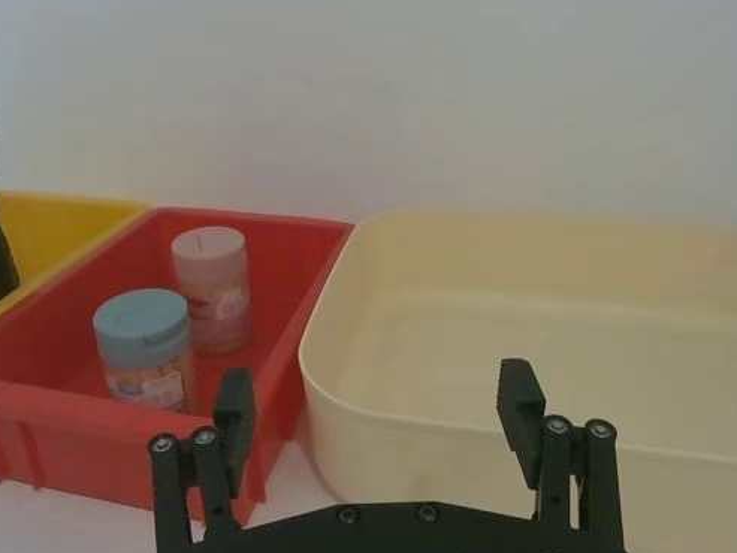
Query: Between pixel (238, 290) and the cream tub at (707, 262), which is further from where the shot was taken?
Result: The cream tub at (707, 262)
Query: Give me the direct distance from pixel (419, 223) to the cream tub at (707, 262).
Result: About 225 mm
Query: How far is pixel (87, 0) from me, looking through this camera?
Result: About 478 mm
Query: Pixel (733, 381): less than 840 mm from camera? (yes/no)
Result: Yes
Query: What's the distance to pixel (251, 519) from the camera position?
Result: About 303 mm
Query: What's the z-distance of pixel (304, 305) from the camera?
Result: About 347 mm
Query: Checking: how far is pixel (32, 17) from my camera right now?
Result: About 492 mm
